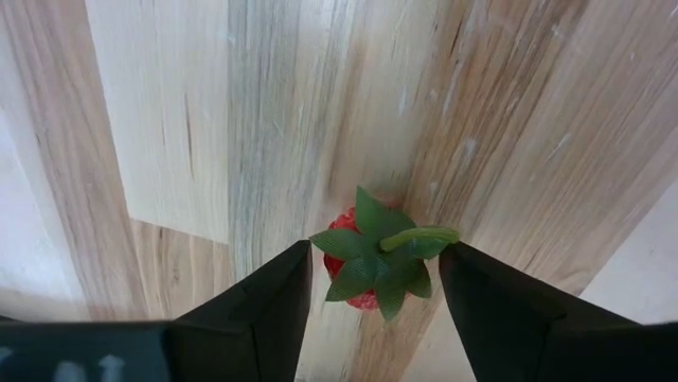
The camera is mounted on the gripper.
Distance, please: fingertips to the red strawberry at [371, 262]. (in cm)
approx 1.1 centimeters
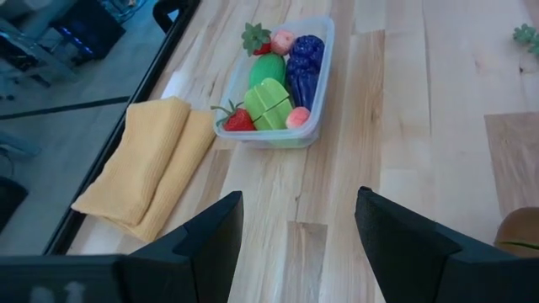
Distance, please: fingertips to the tub at [271, 136]. (in cm)
approx 16.0 centimeters
